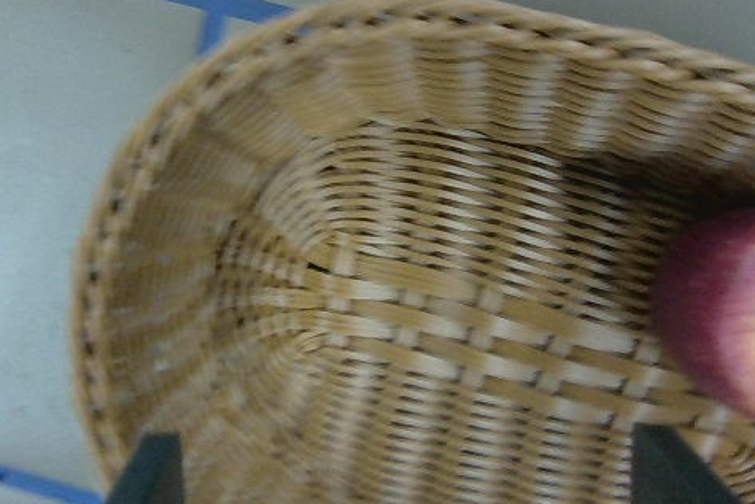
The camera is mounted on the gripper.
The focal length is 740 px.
Input: If this image were displayed mirrored, would the red apple show up on the right or left half?
Output: left
Input: If this picture were projected onto a screen, which side would the red apple be on for the audience in front: right or left?
Output: right
